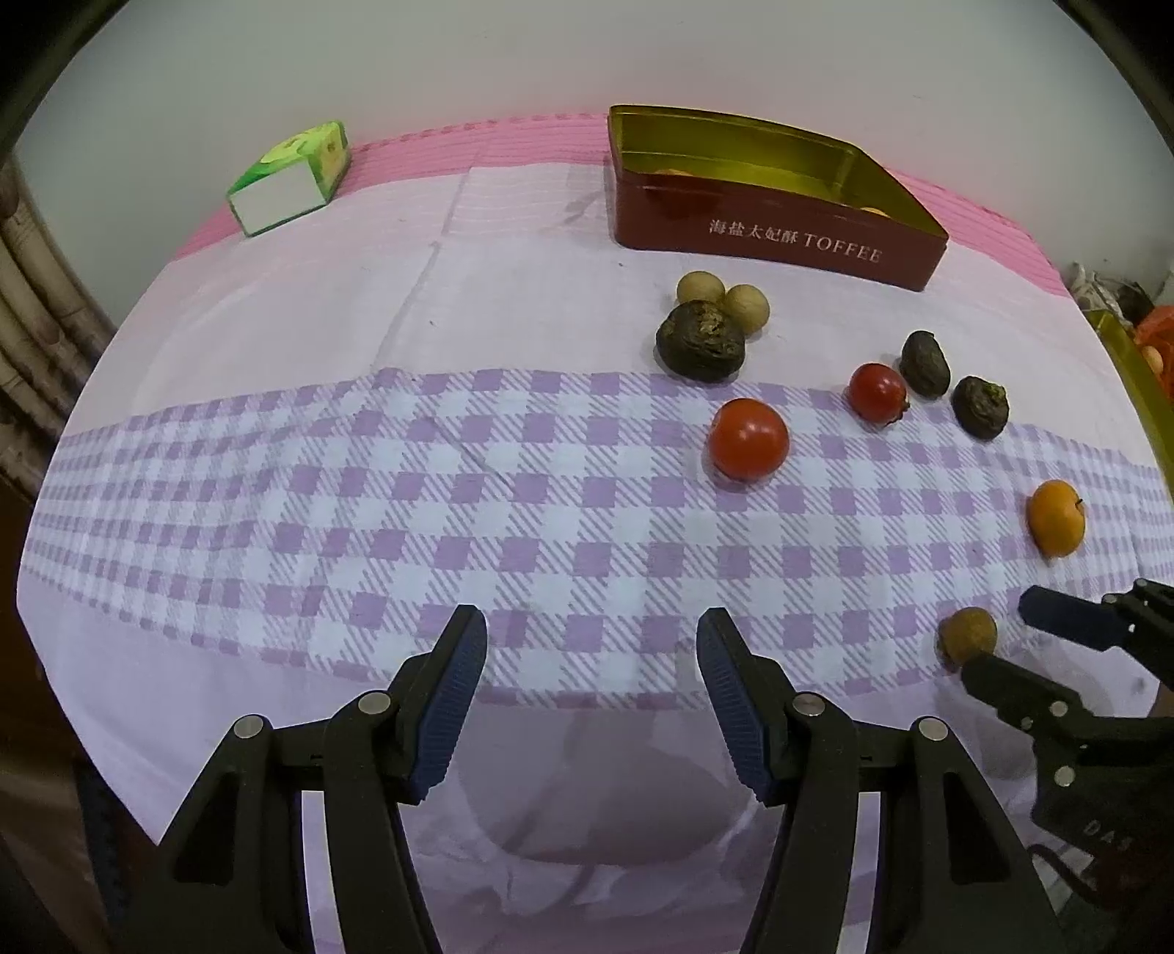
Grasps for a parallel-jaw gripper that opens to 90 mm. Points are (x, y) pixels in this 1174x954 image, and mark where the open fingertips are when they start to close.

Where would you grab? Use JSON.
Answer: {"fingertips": [[683, 420], [800, 487]]}

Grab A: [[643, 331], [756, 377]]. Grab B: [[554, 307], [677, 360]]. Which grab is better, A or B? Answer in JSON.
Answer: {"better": "A", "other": "finger_hits_object"}

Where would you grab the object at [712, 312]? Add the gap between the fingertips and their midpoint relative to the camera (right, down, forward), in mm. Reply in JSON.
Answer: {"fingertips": [[635, 332], [765, 370]], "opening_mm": 62, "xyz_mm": [50, -66, 193]}

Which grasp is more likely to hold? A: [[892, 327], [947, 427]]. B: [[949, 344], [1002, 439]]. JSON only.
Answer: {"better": "A", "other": "misses"}

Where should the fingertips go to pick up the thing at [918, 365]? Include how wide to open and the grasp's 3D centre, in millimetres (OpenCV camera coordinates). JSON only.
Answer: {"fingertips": [[900, 341], [938, 410]], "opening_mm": 50, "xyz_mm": [181, -68, 194]}

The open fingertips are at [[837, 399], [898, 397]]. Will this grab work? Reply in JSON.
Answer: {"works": true}

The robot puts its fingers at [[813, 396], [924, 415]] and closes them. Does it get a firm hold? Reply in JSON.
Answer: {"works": true}

